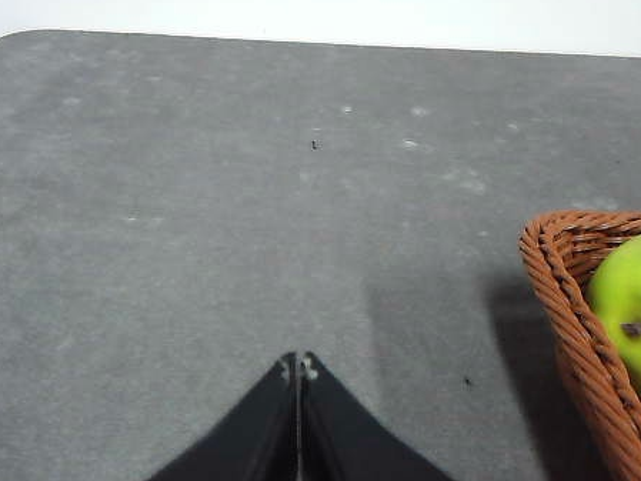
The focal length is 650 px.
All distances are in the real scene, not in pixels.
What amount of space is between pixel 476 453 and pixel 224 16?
0.587 meters

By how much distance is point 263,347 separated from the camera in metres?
0.312

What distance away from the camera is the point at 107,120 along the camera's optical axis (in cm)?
52.7

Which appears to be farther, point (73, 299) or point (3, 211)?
point (3, 211)

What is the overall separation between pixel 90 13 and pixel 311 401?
27.96 inches

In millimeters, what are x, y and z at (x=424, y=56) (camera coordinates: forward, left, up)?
(718, -114, 202)

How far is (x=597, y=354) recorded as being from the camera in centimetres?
22.5

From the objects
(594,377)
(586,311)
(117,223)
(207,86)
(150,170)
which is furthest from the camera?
(207,86)

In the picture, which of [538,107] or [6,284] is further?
[538,107]

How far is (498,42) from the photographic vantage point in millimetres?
742

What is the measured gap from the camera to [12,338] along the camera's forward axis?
305 millimetres

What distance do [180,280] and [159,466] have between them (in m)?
0.121

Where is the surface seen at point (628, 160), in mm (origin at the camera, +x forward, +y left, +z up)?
(518, -241, 63)

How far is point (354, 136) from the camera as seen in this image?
52.8 cm

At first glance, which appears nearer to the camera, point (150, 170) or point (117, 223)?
point (117, 223)

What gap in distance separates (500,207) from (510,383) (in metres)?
0.169

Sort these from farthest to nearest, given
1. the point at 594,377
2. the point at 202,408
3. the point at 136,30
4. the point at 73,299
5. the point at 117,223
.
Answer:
the point at 136,30 > the point at 117,223 > the point at 73,299 > the point at 202,408 > the point at 594,377

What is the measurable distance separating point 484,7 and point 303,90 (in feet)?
0.827

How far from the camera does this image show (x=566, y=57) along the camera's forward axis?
739mm

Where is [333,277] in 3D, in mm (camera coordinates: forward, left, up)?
(363, -7, -21)

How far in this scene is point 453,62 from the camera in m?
0.709

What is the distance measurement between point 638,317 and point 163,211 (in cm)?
27.9

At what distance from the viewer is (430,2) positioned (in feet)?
2.351
